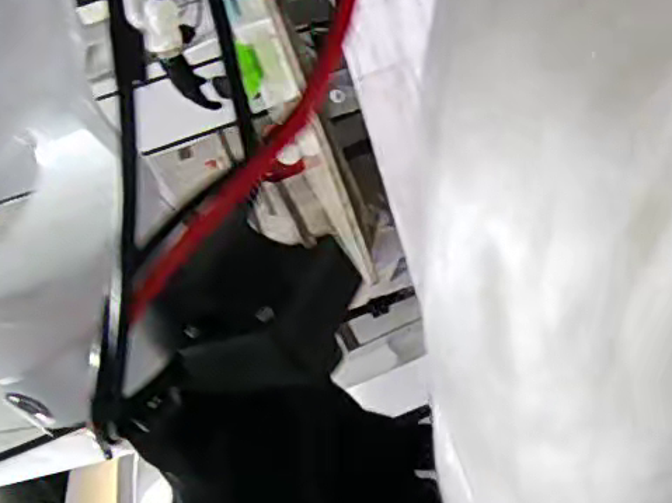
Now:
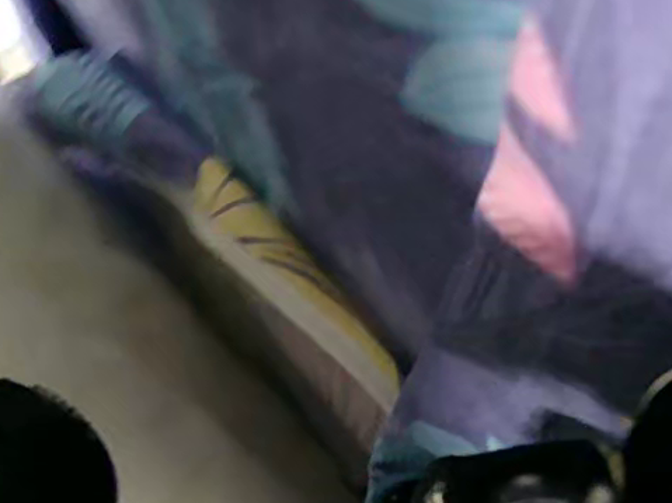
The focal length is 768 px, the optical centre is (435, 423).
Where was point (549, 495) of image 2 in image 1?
moved
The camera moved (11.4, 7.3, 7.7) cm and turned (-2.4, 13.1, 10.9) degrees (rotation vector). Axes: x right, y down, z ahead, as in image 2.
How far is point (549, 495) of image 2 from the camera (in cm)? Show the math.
Match in image 1: it moved, so can't triangulate
Depth ≈ 7.5 cm
